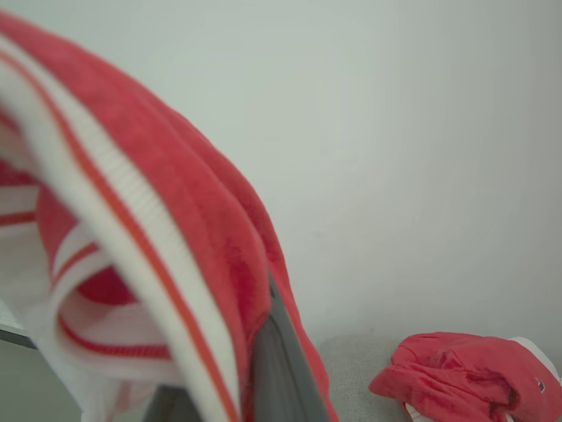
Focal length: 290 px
camera-to-surface at (x=403, y=97) distance (centimetres): 46.7
measured depth of the surface at (x=20, y=387) (centimetres): 56.8
the surface at (x=502, y=308) depth estimate (centimetres): 53.5
the surface at (x=20, y=387) to the surface at (x=517, y=15) straight line (centimetres): 119.6
3D distance between the surface at (x=246, y=94) and the surface at (x=462, y=207) (centimetres): 39.9
the surface at (x=469, y=33) → the surface at (x=403, y=97) length (centimetres): 11.7
